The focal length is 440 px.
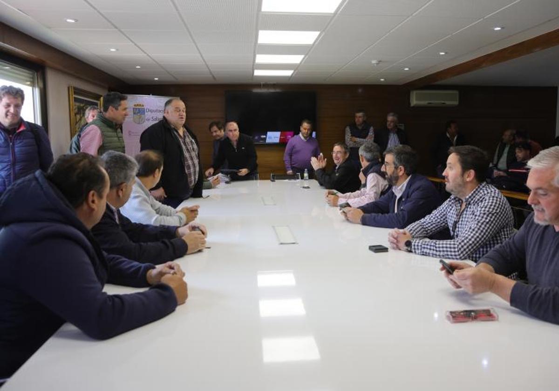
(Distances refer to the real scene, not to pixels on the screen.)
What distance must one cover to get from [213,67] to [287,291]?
578 centimetres

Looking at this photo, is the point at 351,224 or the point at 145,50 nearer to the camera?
the point at 351,224

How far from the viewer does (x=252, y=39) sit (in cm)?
491

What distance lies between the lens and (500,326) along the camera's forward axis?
48.6 inches

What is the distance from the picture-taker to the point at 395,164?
2908mm

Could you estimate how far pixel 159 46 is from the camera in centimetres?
525

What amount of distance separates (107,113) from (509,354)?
3.77 m

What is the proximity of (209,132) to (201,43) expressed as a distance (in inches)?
145

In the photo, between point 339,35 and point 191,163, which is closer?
point 191,163

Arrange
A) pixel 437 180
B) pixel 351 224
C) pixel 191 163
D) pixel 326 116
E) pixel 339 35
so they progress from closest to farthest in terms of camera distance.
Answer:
1. pixel 351 224
2. pixel 191 163
3. pixel 339 35
4. pixel 437 180
5. pixel 326 116

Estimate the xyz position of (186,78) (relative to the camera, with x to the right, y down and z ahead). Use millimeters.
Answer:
(-1660, -2082, 7820)

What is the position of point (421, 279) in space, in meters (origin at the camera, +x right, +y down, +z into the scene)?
(0.53, 0.31, 1.65)

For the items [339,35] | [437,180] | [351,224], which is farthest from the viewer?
[437,180]

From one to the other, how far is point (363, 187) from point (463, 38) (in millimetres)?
2255

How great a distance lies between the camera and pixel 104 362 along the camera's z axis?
104 centimetres

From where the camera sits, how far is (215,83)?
8.44 m

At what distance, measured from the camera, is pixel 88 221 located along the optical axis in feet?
4.34

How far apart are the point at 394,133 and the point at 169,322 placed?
7727mm

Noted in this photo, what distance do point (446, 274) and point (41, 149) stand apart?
3717mm

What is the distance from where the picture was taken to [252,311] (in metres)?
1.35

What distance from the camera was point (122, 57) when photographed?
19.3ft

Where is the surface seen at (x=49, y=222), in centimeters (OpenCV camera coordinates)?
(-58, 7, 112)

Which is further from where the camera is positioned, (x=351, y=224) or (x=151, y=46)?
(x=151, y=46)
